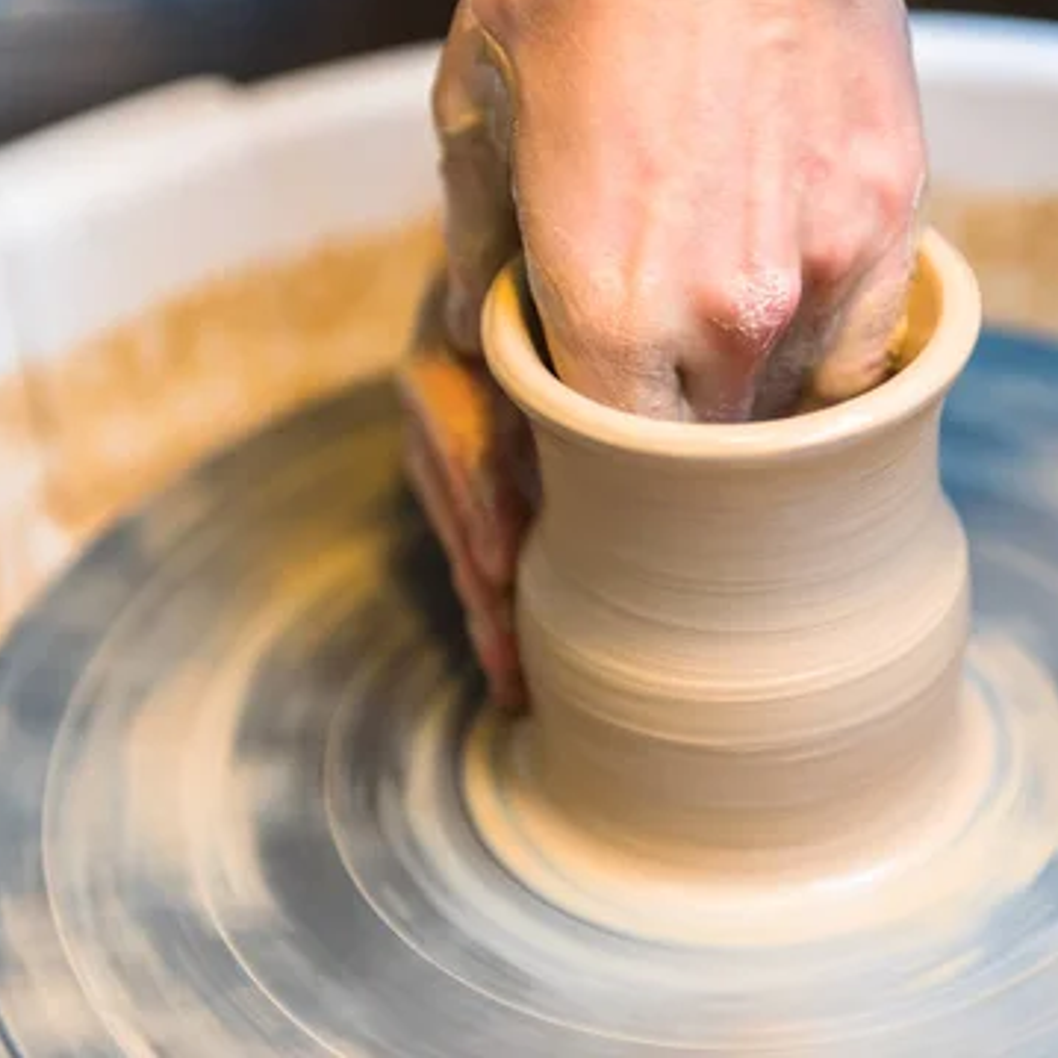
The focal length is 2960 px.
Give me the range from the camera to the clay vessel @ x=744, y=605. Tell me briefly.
Approximately 52.8 cm.
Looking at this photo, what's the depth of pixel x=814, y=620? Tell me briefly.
Close to 53.2 cm.
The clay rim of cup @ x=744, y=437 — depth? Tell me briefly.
The camera is 50.1 cm from the clay rim of cup @ x=744, y=437.
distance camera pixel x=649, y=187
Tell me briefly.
That's 51.1 cm.
